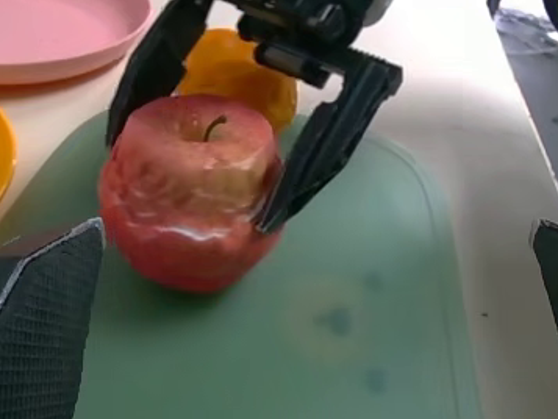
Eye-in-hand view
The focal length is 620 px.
Q: Along the viewing direction, how far away is the point at (546, 166)? Give it in inches.
A: 15.0 inches.
Q: Along the viewing direction, how far away is the point at (282, 107)? Give it in inches.
A: 12.8 inches.
Q: Along the viewing direction, how far away is the point at (393, 174)? Give it in inches.
A: 13.8 inches.
